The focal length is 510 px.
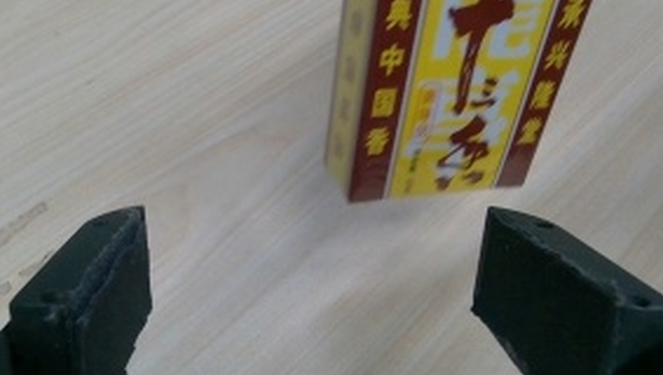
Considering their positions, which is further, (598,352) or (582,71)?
(582,71)

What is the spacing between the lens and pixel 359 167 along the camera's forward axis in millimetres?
141

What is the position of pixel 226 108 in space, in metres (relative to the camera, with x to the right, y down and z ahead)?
(-0.052, -0.038, 0.247)

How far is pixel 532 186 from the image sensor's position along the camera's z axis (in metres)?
0.223

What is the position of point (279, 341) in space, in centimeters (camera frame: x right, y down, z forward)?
(-1.9, 5.5, 17.9)

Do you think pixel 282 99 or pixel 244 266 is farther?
pixel 282 99

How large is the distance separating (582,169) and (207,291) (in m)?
0.164

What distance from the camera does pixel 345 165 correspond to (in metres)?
0.144

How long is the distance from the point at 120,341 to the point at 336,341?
11.0 centimetres

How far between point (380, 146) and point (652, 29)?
0.723 ft

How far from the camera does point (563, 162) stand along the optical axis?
0.231m

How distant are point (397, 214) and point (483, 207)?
0.115ft

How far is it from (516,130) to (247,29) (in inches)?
7.06

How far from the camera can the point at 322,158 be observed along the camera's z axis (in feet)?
0.751

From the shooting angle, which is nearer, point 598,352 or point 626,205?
point 598,352

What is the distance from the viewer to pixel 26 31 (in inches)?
11.09

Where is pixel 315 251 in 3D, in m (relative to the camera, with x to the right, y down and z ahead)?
(-0.007, 0.026, 0.201)

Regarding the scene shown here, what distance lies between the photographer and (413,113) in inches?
5.48

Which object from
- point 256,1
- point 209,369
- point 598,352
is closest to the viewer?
point 598,352

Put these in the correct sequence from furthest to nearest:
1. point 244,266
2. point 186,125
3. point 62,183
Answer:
point 186,125, point 62,183, point 244,266

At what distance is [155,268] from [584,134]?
194mm

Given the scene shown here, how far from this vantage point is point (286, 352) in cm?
17.6

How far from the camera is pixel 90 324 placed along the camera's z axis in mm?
67
